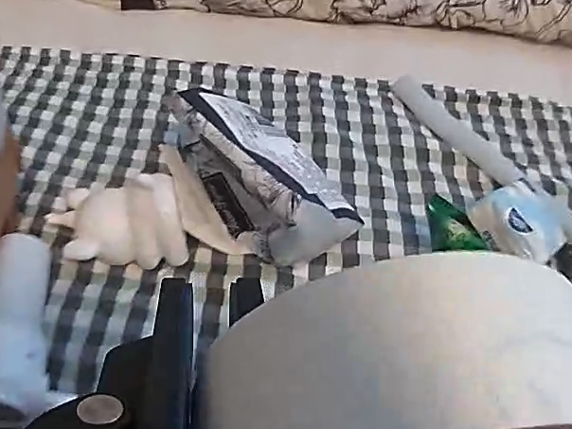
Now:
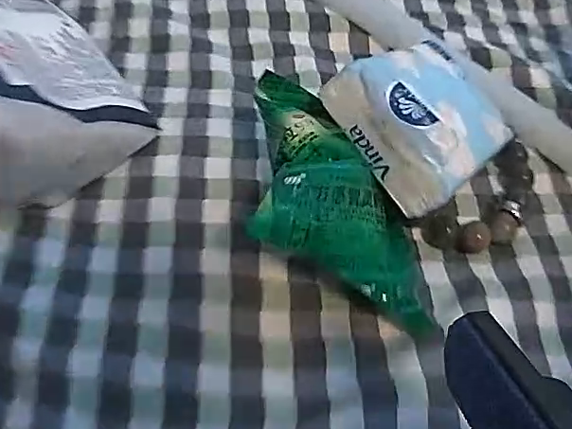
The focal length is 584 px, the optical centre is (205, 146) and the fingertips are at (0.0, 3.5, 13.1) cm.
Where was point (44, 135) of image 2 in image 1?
[318, 226]
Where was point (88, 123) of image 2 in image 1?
[337, 219]
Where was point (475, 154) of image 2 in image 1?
[548, 251]
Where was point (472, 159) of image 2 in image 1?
[546, 253]
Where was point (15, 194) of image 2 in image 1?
[285, 260]
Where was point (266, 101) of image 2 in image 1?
[433, 211]
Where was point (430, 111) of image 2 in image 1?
[528, 225]
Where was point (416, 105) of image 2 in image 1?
[521, 221]
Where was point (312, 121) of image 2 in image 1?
[461, 226]
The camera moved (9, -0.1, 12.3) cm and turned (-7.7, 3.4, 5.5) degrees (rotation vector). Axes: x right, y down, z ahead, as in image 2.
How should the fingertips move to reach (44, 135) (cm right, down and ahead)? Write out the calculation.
Same point in image 1: (318, 226)
Lens distortion: small
Without the rotation = (318, 226) rotated by (7.7, -3.4, -5.5) degrees = (285, 137)
Shift in x = 285 − 44 = 241 px
Pixels from centre = 285 − 205 = 80 px
Depth = (focal length × move right − pixels from centre × move ahead) / shift = (584 × 9 − 80 × 12.3) / 241 = (5256 − 984) / 241 = 4272 / 241 = 17.7 cm
Right of the camera ≈ -5.1 cm
Down from the camera ≈ -0.3 cm
Offset = (right, down, depth) − fingertips = (-5.1, -0.3, 17.7) − (0.0, 3.5, 13.1) = (-5.1, -3.8, 4.6) cm
Between the fingers? no
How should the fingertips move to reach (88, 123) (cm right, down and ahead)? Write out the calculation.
Same point in image 1: (337, 219)
Lens distortion: small
Without the rotation = (337, 219) rotated by (7.7, -3.4, -5.5) degrees = (303, 129)
Shift in x = 303 − 88 = 215 px
Pixels from centre = 303 − 205 = 98 px
Depth = (focal length × move right − pixels from centre × move ahead) / shift = (584 × 9 − 98 × 12.3) / 215 = (5256 − 1205.4) / 215 = 4050.6 / 215 = 18.8 cm
Right of the camera = (x − centre x) × depth / focal length = (88 − 205) × 18.8 / 584 = -3.8 cm
Down from the camera = (y − centre y) × depth / focal length = (123 − 146) × 18.8 / 584 = -0.7 cm
Offset = (right, down, depth) − fingertips = (-3.8, -0.7, 18.8) − (0.0, 3.5, 13.1) = (-3.8, -4.2, 5.7) cm
Between the fingers? no
